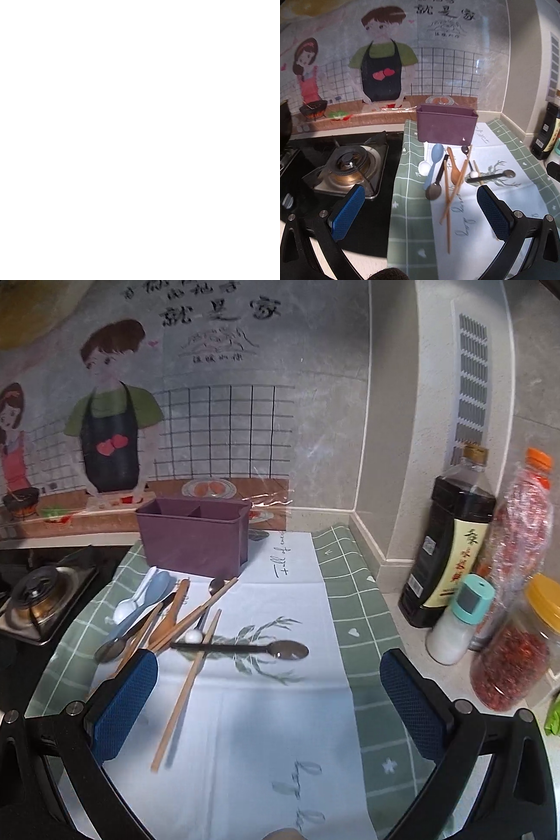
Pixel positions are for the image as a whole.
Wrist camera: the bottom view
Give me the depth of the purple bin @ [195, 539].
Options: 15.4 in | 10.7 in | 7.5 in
15.4 in
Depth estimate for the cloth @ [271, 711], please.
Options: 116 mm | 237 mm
237 mm
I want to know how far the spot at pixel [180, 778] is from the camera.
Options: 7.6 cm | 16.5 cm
16.5 cm
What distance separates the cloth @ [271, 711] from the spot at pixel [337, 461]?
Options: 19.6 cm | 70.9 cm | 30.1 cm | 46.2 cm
46.2 cm
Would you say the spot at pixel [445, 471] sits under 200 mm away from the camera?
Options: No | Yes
No
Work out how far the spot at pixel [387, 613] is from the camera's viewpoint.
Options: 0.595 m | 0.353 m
0.353 m
